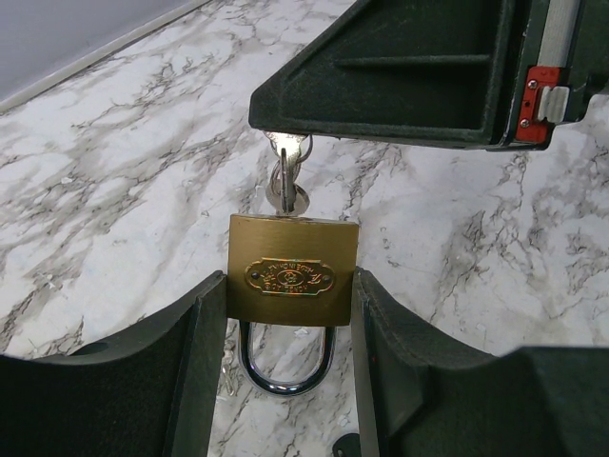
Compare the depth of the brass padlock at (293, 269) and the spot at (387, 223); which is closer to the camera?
the brass padlock at (293, 269)
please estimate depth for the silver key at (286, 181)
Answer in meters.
0.144 m
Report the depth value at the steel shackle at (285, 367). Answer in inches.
10.8 in
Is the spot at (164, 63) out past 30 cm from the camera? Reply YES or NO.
YES
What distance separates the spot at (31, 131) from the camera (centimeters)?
41.1 cm
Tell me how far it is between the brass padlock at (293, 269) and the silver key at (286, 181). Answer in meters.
0.035 m
